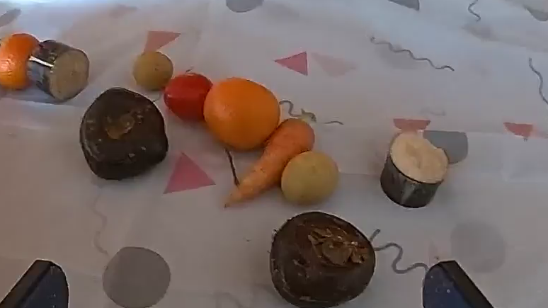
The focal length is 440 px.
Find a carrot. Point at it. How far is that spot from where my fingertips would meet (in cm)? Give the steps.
Where the fingertips would meet: pixel (247, 255), depth: about 12.9 cm
Carrot: pixel (291, 137), depth: about 22.6 cm
Ahead = object depth - fingertip depth = 22.6 - 12.9 = 9.7 cm
Right of the fingertips: about 2.3 cm
Down from the fingertips: about -3.6 cm
Straight-line distance = sqrt(ahead^2 + right^2 + down^2) = sqrt(9.7^2 + 2.3^2 + (-3.6)^2) = 10.6 cm
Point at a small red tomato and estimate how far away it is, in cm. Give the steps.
Pixel: (185, 95)
Edge pixels: (179, 117), (192, 73)
Span in the image = sqrt((192 - 179)^2 + (117 - 73)^2) = 46 px
Actual span: about 2.7 cm
Distance = focal length * actual span / span in the image = 440 * 2.7 / 46 = 25.8 cm
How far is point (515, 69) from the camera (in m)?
0.282
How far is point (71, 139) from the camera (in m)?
0.244
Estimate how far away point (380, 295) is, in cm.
17.7
